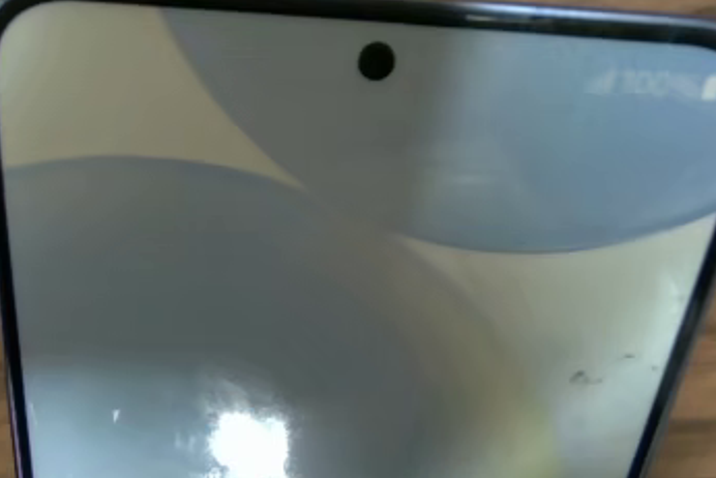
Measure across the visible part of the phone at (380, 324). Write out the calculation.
True size ≈ 8.0 cm
Edges: (3, 324), (696, 324)
Size in the image = 696 - 3 = 693 px
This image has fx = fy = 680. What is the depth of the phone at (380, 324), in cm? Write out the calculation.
Depth = focal length × true size / size in the image = 680 × 8.0 / 693 = 7.8 cm
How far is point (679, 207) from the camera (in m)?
0.071
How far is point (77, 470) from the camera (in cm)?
8.6
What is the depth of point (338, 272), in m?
0.074
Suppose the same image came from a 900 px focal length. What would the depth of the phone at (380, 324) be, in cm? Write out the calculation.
Depth = focal length × true size / size in the image = 900 × 8.0 / 693 = 10.4 cm
